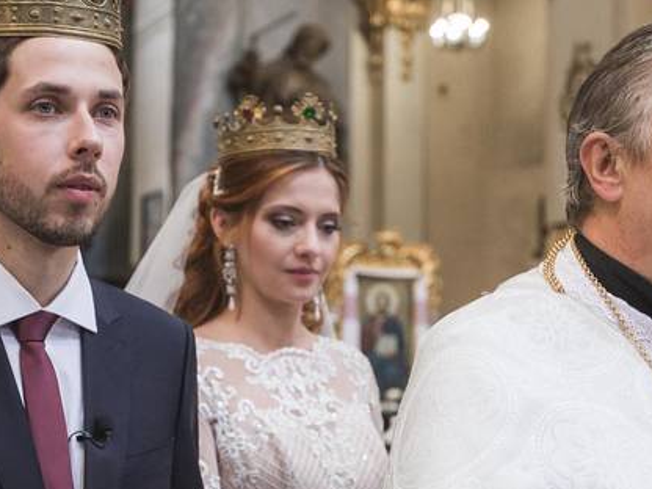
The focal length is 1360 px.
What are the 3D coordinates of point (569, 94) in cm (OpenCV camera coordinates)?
(175, -107, 1000)

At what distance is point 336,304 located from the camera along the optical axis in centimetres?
825

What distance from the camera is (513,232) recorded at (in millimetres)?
14863

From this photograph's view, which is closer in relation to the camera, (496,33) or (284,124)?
(284,124)

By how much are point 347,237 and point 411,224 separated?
3.39ft

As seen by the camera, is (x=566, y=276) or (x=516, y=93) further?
(x=516, y=93)

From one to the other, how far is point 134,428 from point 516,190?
1334 cm

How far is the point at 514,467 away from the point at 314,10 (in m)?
14.0

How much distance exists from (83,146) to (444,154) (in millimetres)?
13460

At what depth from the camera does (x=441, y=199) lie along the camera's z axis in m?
15.0

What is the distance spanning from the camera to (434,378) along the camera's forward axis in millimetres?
1745

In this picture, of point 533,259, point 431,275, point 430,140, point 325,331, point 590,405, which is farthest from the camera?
point 430,140

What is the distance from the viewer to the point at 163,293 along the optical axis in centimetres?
326

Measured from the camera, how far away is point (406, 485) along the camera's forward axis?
167 cm

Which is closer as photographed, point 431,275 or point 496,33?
point 431,275

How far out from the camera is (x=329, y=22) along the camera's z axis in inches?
597

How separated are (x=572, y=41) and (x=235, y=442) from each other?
7.97 m

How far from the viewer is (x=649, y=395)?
1.76 metres

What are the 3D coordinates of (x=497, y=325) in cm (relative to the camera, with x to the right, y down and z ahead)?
(22, 11, 179)

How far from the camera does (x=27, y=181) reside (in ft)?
5.75

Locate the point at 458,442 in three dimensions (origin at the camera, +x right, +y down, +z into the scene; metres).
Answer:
(0.16, 0.24, 1.65)

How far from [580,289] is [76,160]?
0.70 meters

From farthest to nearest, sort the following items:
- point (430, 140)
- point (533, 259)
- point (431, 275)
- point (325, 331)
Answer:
point (430, 140), point (533, 259), point (431, 275), point (325, 331)
